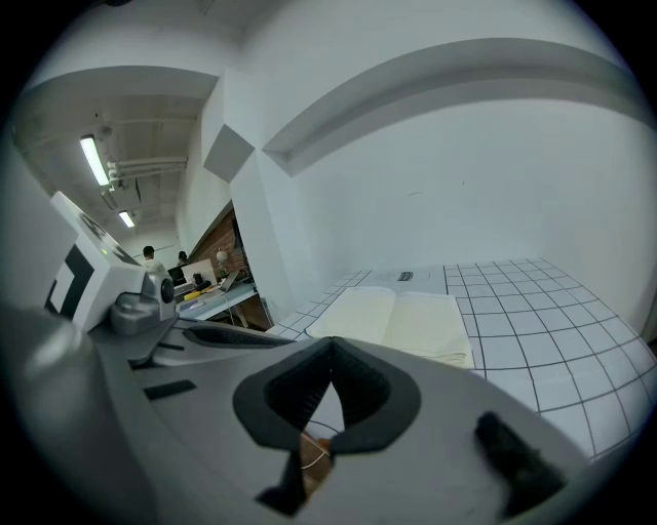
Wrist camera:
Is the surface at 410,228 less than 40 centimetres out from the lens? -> nope
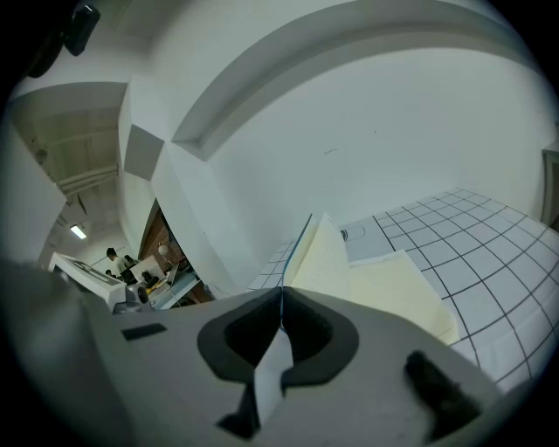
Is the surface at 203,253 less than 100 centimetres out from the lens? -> yep
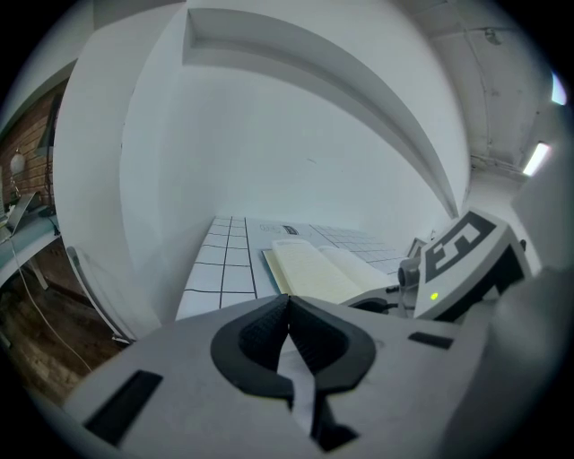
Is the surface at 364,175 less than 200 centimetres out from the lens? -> yep
